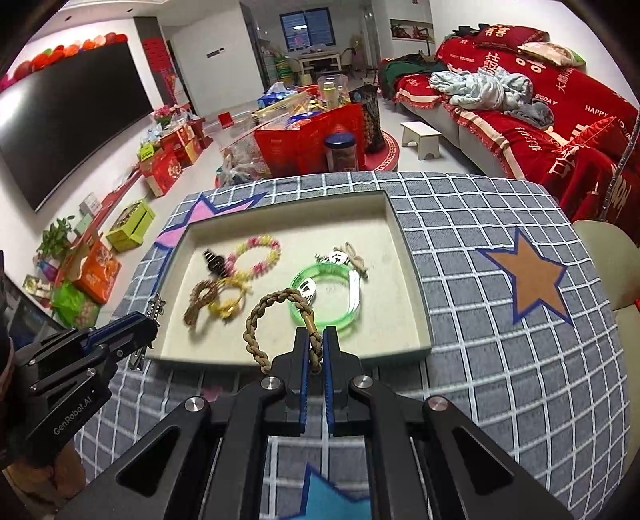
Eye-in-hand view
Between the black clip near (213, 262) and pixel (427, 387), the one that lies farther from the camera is the black clip near (213, 262).
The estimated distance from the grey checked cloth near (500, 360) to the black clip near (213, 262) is 13.1 in.
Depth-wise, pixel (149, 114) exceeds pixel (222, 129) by 48.3 in.
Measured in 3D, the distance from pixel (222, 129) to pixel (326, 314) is 32.6 in.
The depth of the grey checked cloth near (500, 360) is 6.8 in.
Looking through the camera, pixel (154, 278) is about 12.9 in away.
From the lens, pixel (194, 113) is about 141.3 in away.
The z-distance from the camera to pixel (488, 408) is 5.9 in.
